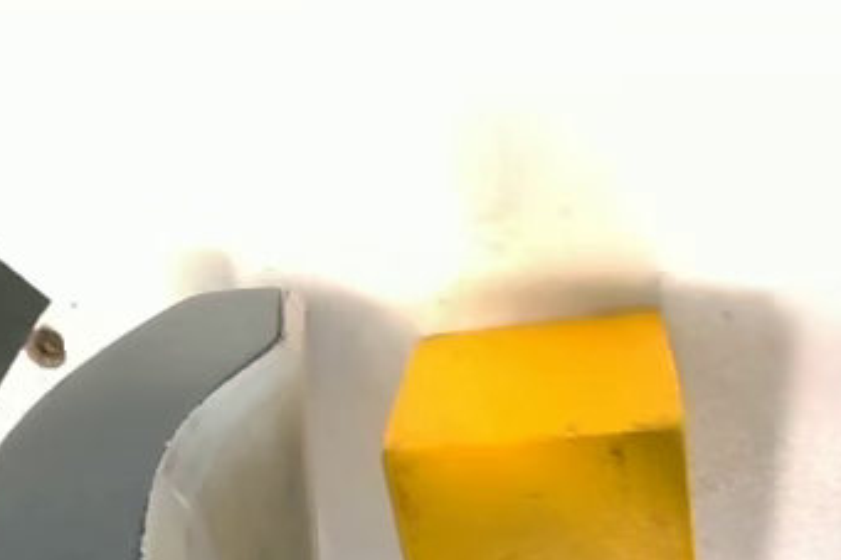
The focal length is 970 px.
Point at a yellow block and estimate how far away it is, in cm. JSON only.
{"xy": [533, 445], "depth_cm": 12.9}
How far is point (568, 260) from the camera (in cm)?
15.6
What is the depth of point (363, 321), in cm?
17.0
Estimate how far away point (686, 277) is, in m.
0.15
